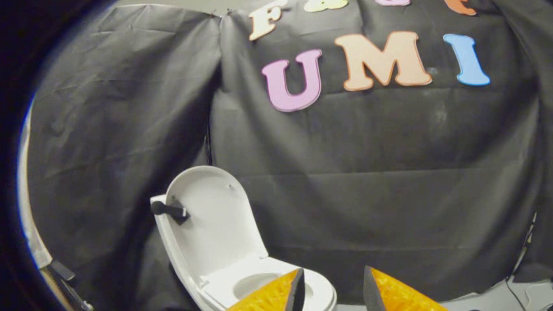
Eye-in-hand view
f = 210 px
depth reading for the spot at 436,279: 515 millimeters.
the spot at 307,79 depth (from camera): 857 millimeters.
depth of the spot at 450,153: 563 millimeters.
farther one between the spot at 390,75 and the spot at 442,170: The spot at 390,75.
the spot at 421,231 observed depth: 594 millimeters.
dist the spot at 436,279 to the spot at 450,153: 573 millimeters.
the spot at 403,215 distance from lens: 640 millimeters.
